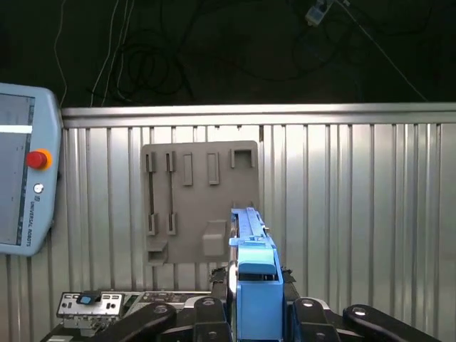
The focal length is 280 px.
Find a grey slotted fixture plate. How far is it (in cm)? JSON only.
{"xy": [193, 206], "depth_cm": 50.5}
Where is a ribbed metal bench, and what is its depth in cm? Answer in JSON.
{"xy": [356, 214], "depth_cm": 50.7}
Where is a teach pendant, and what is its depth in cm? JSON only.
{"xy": [21, 179], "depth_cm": 48.3}
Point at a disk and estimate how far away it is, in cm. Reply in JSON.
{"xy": [253, 249], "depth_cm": 14.0}
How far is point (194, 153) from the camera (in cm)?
50.0
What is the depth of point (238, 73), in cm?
131.2
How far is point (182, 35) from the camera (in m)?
1.31
